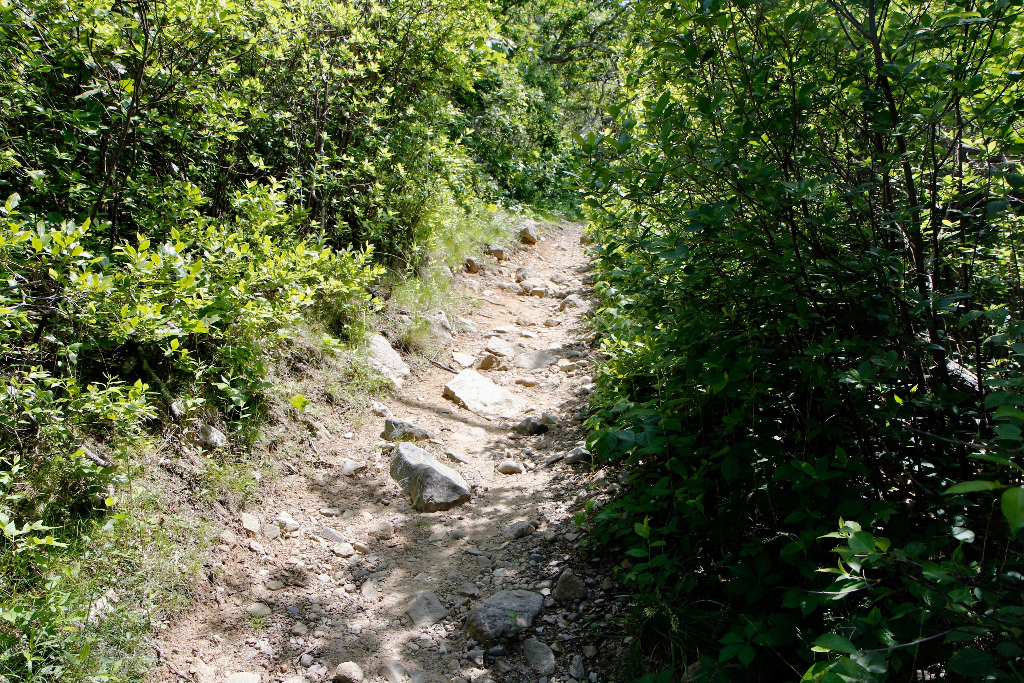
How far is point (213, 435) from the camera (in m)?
3.55
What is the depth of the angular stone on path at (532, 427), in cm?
485.5
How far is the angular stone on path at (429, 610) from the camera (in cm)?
304.3
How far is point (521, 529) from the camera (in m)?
3.59
